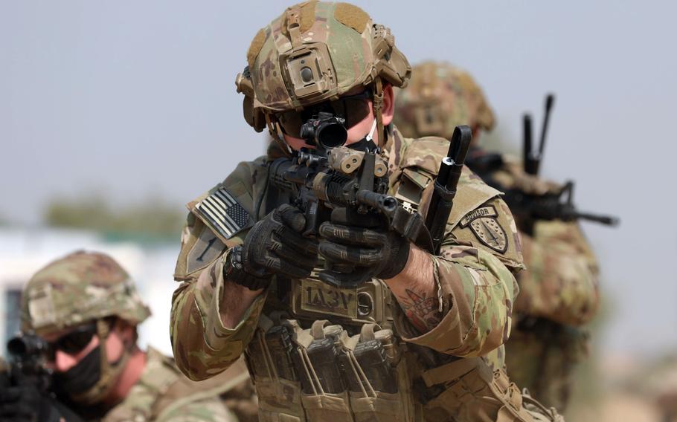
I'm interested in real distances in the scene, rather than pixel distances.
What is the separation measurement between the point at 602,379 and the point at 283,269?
179 feet

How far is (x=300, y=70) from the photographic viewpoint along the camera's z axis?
285 inches

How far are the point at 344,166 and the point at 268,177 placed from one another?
181 centimetres

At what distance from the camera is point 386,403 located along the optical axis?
7617 mm

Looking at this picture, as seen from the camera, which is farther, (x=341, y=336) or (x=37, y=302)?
(x=37, y=302)

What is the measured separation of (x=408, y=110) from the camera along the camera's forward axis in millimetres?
14008

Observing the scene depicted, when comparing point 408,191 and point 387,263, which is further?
point 408,191

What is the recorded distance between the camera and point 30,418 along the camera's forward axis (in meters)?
11.0

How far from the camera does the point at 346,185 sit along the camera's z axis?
6.14 meters

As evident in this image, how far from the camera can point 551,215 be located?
46.1ft

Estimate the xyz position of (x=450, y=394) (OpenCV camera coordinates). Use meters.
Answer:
(0.38, 0.62, 7.61)

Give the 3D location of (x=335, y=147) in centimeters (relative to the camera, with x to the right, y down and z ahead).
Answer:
(-1, -18, 653)

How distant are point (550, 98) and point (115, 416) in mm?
4624

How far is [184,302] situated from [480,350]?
44.8 inches

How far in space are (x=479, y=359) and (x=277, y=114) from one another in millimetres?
1069

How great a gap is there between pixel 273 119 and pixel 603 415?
51121mm

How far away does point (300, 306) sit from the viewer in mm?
7867

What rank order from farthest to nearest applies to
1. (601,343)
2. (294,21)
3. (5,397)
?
(601,343) > (5,397) > (294,21)

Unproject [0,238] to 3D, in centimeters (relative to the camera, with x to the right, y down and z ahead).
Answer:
(-556, 46, 3725)

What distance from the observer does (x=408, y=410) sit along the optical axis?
763 centimetres

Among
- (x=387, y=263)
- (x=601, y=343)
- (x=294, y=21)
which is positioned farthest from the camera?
(x=601, y=343)

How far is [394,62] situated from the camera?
24.9 feet

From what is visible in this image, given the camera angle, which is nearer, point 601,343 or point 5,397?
point 5,397
